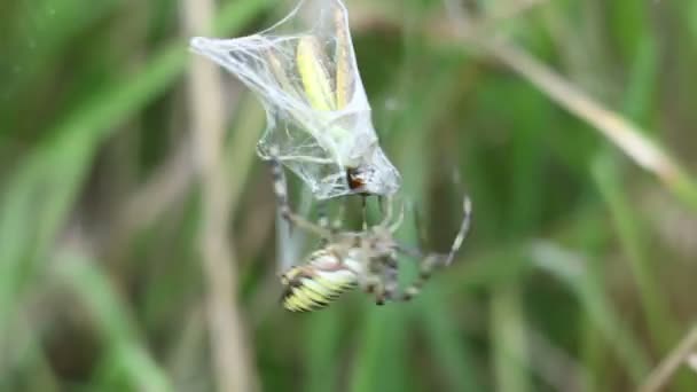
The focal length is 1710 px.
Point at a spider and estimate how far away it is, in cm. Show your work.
Position in the image: (354, 257)
Edge pixels: (283, 273), (451, 259)
Span in pixels = sqrt((451 - 283)^2 + (273 - 259)^2) = 169 px
Actual span: about 2.5 cm
Depth = focal length * actual span / span in pixels = 1710 * 2.5 / 169 = 25.3 cm
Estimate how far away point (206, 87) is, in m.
0.30
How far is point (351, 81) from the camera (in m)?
0.22
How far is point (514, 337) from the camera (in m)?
0.31
